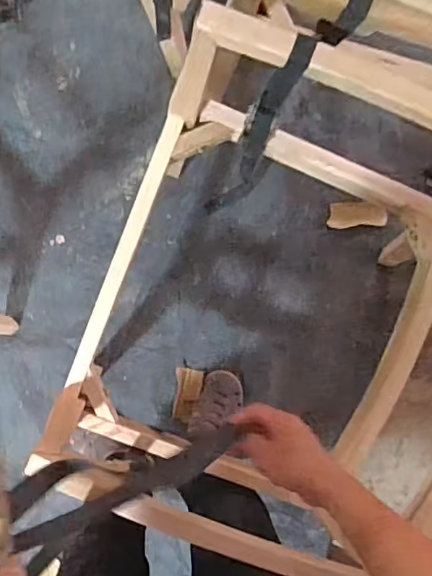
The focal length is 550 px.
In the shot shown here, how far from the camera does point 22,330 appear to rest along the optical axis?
3.977 ft

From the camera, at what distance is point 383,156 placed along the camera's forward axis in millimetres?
1265

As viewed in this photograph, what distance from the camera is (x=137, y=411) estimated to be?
1.253m

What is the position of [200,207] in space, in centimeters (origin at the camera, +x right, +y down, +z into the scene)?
(-4.6, -16.1, 124.7)

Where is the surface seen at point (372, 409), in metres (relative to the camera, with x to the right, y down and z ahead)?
(0.235, 0.199, 0.889)

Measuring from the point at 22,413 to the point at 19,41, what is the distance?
815mm

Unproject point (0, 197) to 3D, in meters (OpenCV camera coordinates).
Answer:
(-0.491, -0.195, 1.215)

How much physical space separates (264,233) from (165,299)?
0.254m

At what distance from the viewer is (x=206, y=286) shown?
1242 mm

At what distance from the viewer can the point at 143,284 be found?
4.068 feet

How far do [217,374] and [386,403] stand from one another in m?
0.429

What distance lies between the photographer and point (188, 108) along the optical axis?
2.588 ft

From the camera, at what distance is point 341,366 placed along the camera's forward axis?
1.266 m

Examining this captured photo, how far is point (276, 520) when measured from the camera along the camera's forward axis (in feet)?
3.996

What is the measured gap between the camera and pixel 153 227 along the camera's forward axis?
124.9 cm
